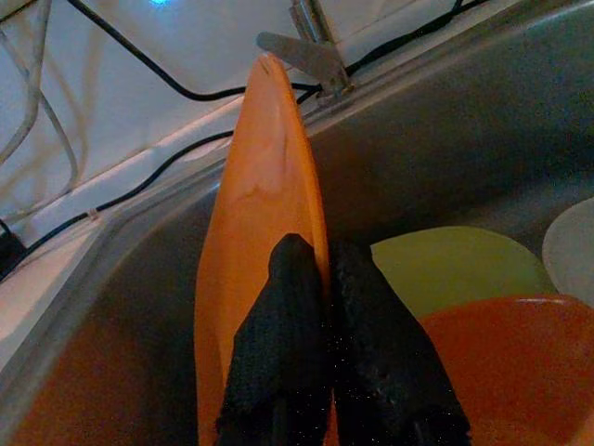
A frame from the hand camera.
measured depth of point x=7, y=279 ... 379 millimetres
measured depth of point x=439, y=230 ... 345 millimetres
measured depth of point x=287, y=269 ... 77 millimetres
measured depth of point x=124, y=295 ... 282 millimetres
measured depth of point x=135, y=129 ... 397 millimetres
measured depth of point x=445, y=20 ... 372 millimetres
